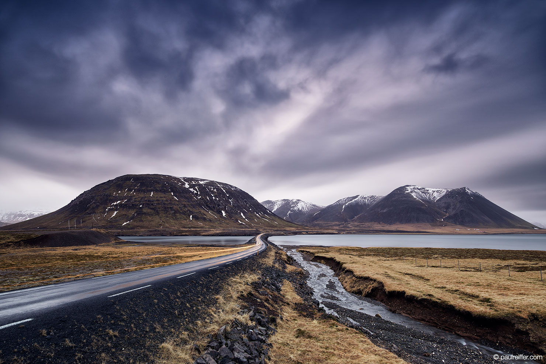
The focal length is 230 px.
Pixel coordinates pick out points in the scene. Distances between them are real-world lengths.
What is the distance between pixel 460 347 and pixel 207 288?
63.4 feet

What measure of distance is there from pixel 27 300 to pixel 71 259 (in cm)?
4069

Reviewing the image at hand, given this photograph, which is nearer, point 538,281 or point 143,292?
point 143,292

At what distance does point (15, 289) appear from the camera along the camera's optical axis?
1689 cm

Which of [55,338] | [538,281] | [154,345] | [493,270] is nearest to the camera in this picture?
[55,338]

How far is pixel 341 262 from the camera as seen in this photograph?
48.9 metres

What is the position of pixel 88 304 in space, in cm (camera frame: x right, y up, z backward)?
(-992, -660, -1217)

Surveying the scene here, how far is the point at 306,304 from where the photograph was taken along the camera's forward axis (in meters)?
23.7

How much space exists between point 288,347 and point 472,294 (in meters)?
20.9

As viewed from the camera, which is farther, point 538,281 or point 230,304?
point 538,281

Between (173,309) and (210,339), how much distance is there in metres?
3.67

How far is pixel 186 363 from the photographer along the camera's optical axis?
943 cm

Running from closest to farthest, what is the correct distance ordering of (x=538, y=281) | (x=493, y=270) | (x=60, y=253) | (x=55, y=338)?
(x=55, y=338) → (x=538, y=281) → (x=493, y=270) → (x=60, y=253)

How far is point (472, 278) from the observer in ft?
95.7

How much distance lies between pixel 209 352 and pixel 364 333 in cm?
1235

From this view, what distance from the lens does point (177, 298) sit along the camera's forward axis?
1564 cm

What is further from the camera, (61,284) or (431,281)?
(431,281)

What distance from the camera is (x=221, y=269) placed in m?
27.8

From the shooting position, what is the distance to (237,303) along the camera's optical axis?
17.9m

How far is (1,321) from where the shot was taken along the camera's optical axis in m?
9.45

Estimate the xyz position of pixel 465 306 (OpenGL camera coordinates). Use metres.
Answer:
(17.09, -11.02, -20.09)

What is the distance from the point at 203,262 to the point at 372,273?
86.0 feet

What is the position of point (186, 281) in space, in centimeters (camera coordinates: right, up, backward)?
(-749, -859, -1955)
